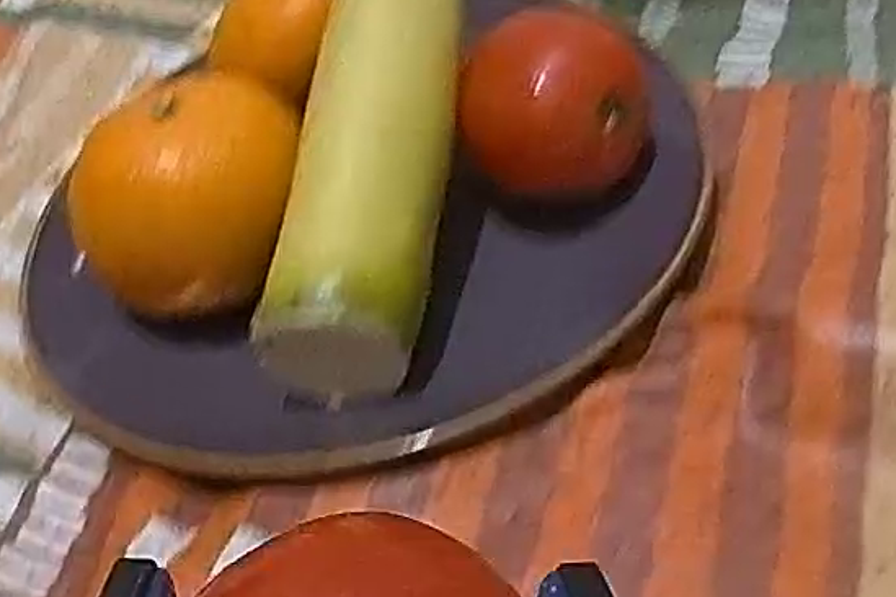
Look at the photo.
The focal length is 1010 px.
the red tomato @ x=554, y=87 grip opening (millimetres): 48
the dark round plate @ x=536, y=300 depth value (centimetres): 23
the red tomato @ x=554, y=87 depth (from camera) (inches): 9
